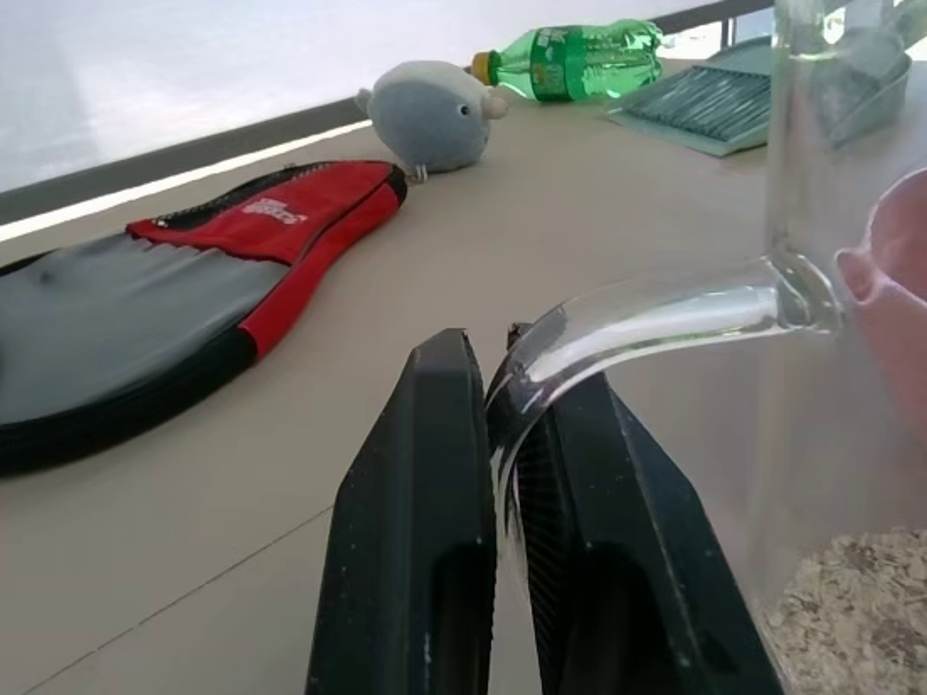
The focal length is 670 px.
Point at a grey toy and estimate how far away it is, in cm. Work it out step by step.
Pixel: (429, 111)
Edge pixels: (396, 68), (477, 158)
Size in pixels = √((477 - 396)² + (158 - 68)²) = 121 px
Physical size ≈ 7.7 cm
Distance from the camera = focal length × physical size / size in pixels = 670 × 7.7 / 121 = 42.6 cm
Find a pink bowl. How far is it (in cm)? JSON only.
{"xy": [904, 249], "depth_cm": 17.6}
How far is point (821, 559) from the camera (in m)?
0.134
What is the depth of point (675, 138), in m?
0.436
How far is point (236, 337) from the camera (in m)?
0.246
